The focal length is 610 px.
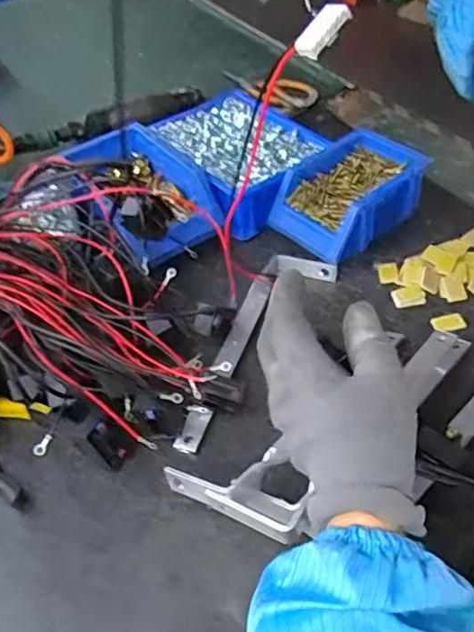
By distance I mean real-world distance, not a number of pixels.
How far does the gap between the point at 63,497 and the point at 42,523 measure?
0.025m

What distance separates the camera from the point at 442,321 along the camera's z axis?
0.583 metres

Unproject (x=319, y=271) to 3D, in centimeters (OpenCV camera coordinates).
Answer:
(8.7, -4.7, 64.7)

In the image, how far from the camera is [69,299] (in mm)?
567

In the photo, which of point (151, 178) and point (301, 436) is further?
point (151, 178)

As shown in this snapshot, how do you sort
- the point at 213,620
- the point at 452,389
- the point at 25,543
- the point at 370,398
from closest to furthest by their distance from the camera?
the point at 370,398
the point at 213,620
the point at 25,543
the point at 452,389

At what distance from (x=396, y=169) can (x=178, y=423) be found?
1.226ft

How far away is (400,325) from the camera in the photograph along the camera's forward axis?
0.586 m

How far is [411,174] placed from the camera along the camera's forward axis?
2.148ft

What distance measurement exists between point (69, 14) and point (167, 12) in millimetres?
185

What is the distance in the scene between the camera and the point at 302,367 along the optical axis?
33.1 cm

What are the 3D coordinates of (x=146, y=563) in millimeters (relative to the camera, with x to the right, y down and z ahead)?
(-66, 181, 441)

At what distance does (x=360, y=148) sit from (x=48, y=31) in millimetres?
760

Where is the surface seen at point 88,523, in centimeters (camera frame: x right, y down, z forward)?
(-11.4, 16.1, 47.1)

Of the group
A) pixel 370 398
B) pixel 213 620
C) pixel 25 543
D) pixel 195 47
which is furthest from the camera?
pixel 195 47

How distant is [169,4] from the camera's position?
126.0 cm

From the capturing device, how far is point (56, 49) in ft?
3.809

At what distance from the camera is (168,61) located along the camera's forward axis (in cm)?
118.5

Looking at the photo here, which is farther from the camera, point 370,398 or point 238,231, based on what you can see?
point 238,231

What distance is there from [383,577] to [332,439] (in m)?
0.072

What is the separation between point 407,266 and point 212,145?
0.284 m

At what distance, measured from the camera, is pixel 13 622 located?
1.372 feet

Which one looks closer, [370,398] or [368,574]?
[368,574]
